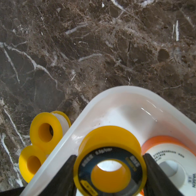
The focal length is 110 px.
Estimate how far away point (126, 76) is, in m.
0.164
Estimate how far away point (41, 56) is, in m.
0.202
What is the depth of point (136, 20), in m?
0.164
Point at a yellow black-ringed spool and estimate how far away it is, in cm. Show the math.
Pixel: (106, 139)
Edges: (75, 160), (144, 160)
Span in the image = 144 - 75 = 69 px
Actual span ≈ 4.7 cm
Depth = focal length · actual span / span in the image = 110 · 4.7 / 69 = 7.5 cm
